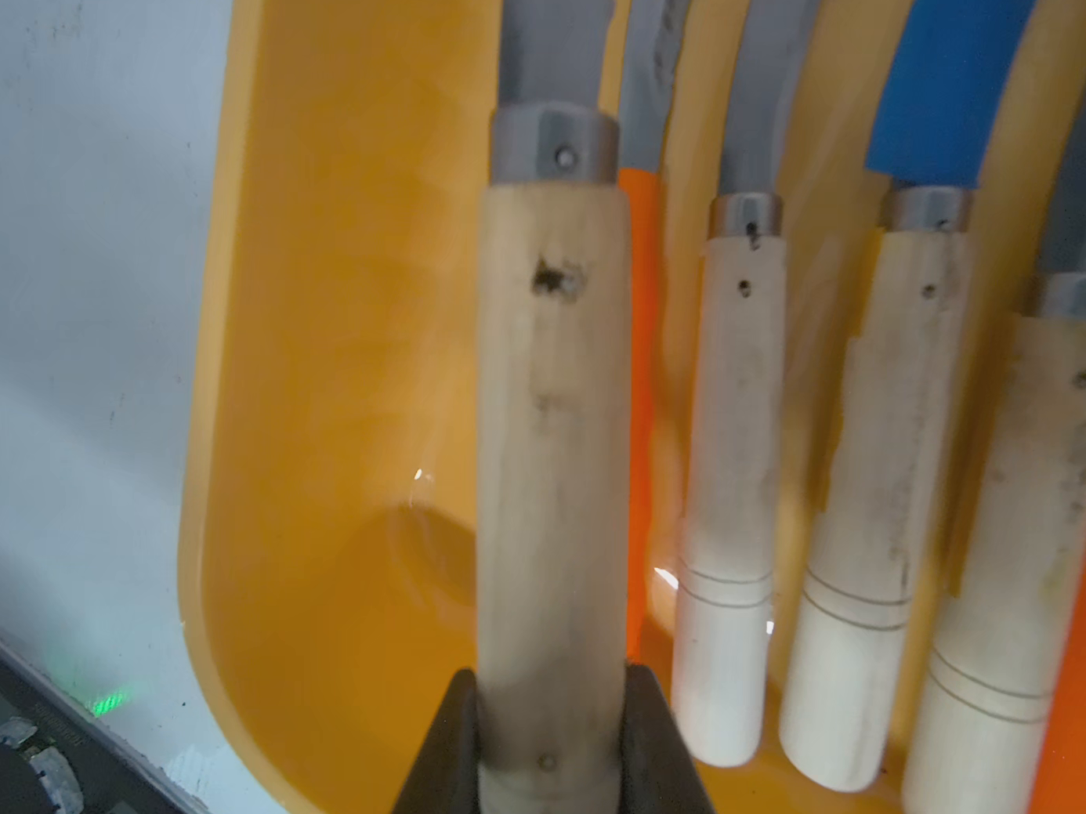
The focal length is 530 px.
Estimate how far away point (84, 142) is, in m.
0.200
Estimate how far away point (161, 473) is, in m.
0.212
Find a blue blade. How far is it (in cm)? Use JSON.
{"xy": [954, 26], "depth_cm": 11.0}
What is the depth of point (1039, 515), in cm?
11.2
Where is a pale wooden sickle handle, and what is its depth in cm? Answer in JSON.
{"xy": [547, 433], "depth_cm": 7.0}
